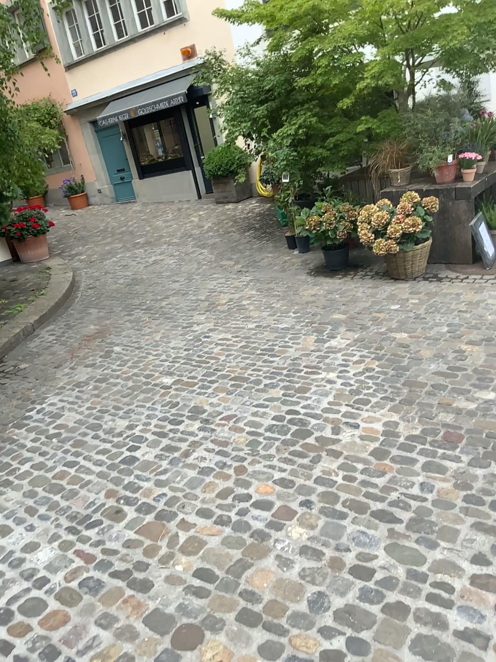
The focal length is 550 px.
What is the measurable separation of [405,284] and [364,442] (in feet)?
8.24

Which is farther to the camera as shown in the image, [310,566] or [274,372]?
[274,372]

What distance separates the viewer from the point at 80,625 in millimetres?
1944

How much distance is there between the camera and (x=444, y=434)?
2.65 meters

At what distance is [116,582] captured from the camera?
6.95 ft

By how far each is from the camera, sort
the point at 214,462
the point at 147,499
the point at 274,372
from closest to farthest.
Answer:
1. the point at 147,499
2. the point at 214,462
3. the point at 274,372

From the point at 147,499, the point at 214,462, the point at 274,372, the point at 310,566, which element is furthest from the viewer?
the point at 274,372

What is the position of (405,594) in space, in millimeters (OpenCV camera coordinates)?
(529, 902, 1829)

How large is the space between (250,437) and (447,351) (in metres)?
1.42

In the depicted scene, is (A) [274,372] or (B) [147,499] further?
(A) [274,372]

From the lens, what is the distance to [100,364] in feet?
14.2

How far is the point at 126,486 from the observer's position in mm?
2713

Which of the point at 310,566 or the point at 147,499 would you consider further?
the point at 147,499

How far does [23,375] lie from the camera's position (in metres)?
4.45

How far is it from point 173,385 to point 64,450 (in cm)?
85

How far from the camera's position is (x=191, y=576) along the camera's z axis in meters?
2.07

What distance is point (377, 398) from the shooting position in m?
3.10

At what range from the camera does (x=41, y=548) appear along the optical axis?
2.39 m

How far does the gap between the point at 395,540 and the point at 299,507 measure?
17.0 inches

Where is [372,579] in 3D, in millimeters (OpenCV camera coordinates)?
(437, 890, 1915)

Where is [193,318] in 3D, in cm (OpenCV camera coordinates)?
(-48, -5, 498)

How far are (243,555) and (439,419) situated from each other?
126 centimetres

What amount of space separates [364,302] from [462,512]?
2611 mm
